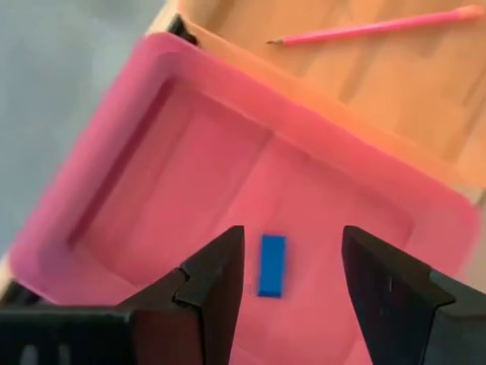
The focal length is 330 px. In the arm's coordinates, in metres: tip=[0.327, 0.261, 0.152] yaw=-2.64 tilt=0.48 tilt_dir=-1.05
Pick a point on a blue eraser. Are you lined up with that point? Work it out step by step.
Blue eraser: at (271, 266)
Where the gripper would land: (285, 233)
Offset right in the picture ~ -0.012 m
Offset up in the picture ~ -0.026 m
Picture right, in the arm's axes = (cos(yaw), sin(yaw)) = (cos(-2.64), sin(-2.64)) = (-0.877, -0.481)
Picture up, in the arm's axes = (-sin(yaw), cos(yaw)) = (0.481, -0.877)
Move = offset right * picture right + offset up * picture up = -0.012 * (-0.877, -0.481) + (-0.026) * (0.481, -0.877) = (-0.002, 0.029) m
Goal = tip + move = (0.327, 0.261) + (-0.002, 0.029) = (0.325, 0.290) m
Length of the move = sqrt((-0.002)**2 + 0.029**2) = 0.029 m
Lined up (within 0.02 m)? 0.029 >= 0.02, so no
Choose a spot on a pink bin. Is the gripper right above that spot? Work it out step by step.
Pink bin: at (196, 171)
Where the gripper would land: (285, 233)
Offset right in the picture ~ -0.074 m
Offset up in the picture ~ 0.052 m
Picture right, in the arm's axes = (cos(yaw), sin(yaw)) = (cos(-2.64), sin(-2.64)) = (-0.877, -0.481)
Picture up, in the arm's axes = (-sin(yaw), cos(yaw)) = (0.481, -0.877)
Move = offset right * picture right + offset up * picture up = -0.074 * (-0.877, -0.481) + 0.052 * (0.481, -0.877) = (0.090, -0.010) m
Goal = tip + move = (0.327, 0.261) + (0.090, -0.010) = (0.417, 0.251) m
Length of the move = sqrt(0.090**2 + (-0.010)**2) = 0.091 m
Lined up (within 0.02 m)? 0.091 >= 0.02, so no
